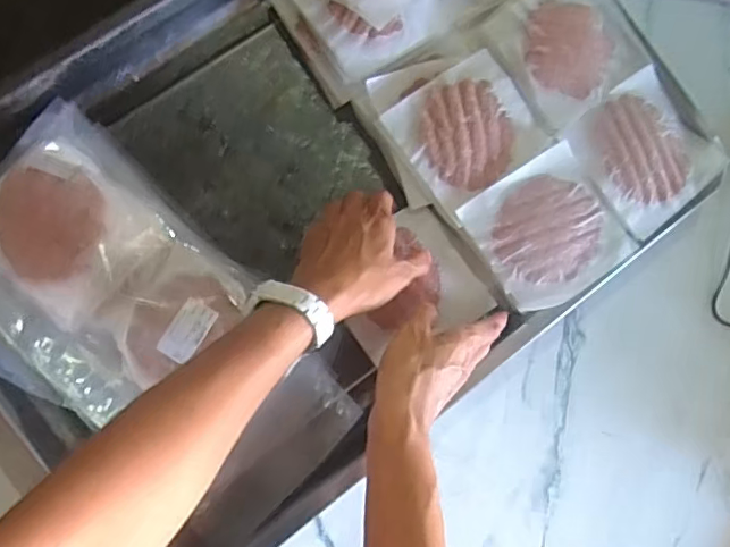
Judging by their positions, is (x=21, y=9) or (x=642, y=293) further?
(x=21, y=9)

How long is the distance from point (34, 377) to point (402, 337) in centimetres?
28.0

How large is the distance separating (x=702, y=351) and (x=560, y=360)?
0.437 feet

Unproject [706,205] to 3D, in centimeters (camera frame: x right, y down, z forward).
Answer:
(31.1, -6.2, 56.5)

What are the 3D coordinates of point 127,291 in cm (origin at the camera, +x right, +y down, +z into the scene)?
(-17.6, 1.3, 47.6)

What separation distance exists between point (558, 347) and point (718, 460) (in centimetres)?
17.4

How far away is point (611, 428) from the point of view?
0.538 meters

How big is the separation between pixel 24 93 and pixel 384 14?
27.6cm

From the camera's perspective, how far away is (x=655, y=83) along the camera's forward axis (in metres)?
0.527

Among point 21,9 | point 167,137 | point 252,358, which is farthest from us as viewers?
point 21,9

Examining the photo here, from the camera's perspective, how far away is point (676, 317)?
0.553m

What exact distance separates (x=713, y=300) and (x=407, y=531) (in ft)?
1.256

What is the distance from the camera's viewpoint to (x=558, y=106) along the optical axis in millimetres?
514

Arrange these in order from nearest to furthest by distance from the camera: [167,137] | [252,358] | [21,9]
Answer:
[252,358]
[167,137]
[21,9]

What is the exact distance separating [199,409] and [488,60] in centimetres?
36.3

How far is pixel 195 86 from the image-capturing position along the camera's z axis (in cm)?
52.9

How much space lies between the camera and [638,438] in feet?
1.767

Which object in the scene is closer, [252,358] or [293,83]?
[252,358]

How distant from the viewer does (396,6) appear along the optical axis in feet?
1.659

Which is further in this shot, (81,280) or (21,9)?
(21,9)

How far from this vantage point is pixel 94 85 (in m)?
0.502

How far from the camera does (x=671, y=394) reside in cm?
54.9

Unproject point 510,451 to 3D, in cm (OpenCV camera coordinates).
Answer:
(12.1, 14.8, 52.4)
